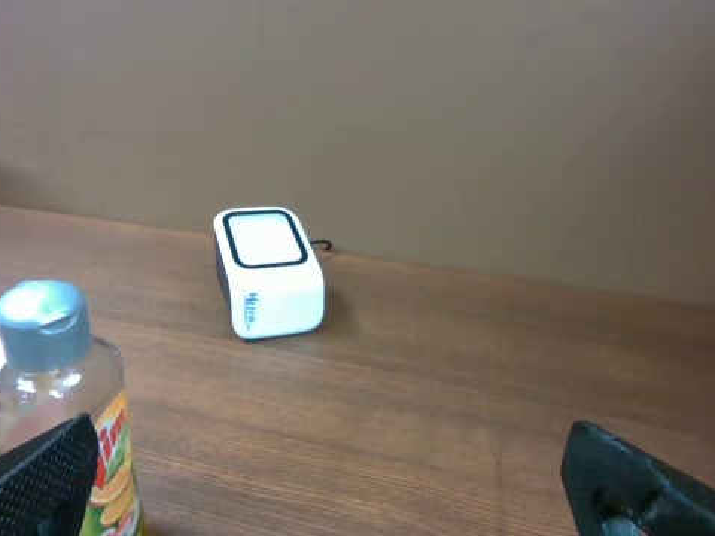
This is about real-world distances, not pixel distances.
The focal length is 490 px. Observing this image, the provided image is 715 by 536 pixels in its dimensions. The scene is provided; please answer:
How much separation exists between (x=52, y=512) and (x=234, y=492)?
0.240 m

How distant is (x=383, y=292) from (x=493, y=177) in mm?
190

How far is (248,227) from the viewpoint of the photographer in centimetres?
48.0

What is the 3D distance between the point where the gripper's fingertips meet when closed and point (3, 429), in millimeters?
163

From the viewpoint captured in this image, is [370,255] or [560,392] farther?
[370,255]

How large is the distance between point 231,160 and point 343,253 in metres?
0.190

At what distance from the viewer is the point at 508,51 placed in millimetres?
522

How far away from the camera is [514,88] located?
1.761 ft

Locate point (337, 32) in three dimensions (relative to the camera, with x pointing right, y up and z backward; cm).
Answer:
(-2.3, 26.3, -53.5)

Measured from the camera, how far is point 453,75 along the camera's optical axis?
1.768 feet

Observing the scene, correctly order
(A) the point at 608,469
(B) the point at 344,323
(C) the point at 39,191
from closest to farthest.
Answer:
(A) the point at 608,469 < (B) the point at 344,323 < (C) the point at 39,191

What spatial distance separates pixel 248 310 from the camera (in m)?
0.432

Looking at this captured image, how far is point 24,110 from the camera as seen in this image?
2.052ft

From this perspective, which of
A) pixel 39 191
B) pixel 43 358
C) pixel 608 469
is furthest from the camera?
pixel 39 191

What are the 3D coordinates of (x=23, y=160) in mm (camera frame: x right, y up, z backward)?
(-477, 154, -658)

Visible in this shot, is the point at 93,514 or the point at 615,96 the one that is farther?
the point at 615,96

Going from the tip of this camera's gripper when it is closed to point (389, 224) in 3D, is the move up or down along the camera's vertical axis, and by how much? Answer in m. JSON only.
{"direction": "up", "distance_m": 0.091}

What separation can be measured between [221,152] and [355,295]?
0.259 metres

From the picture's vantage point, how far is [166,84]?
0.585m

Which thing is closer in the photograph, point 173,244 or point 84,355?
point 84,355

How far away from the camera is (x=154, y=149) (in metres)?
0.625

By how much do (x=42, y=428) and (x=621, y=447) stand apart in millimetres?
197

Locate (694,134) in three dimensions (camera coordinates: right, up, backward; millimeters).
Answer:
(360, 143, -533)

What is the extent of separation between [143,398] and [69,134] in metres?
0.453

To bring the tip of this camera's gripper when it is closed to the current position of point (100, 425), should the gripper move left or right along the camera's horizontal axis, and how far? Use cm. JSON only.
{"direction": "left", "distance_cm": 10.1}

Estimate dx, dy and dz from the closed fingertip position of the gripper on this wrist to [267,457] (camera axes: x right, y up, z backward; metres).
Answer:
(-0.056, -0.095, -0.231)

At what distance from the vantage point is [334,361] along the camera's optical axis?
0.433m
